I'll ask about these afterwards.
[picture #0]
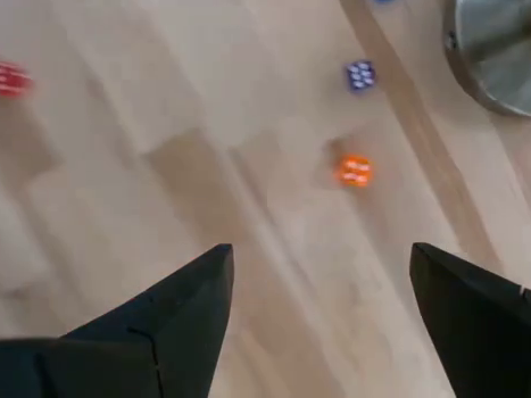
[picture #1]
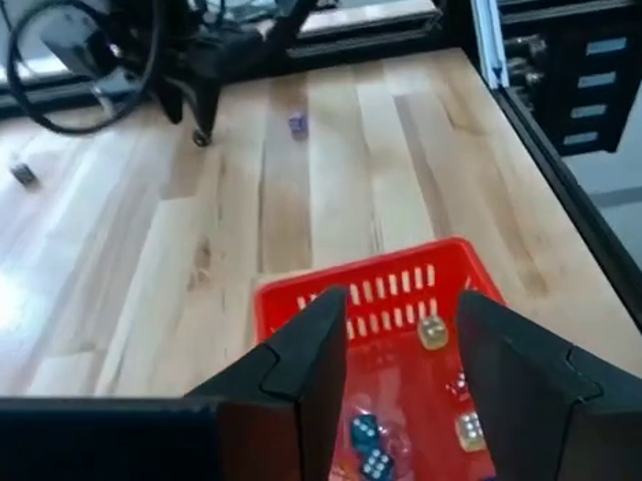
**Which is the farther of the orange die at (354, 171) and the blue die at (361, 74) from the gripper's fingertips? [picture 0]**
blue die

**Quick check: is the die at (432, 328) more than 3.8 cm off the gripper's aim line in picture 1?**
Yes.

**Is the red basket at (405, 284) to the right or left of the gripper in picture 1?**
right

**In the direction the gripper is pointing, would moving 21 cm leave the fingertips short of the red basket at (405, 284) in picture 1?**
No.

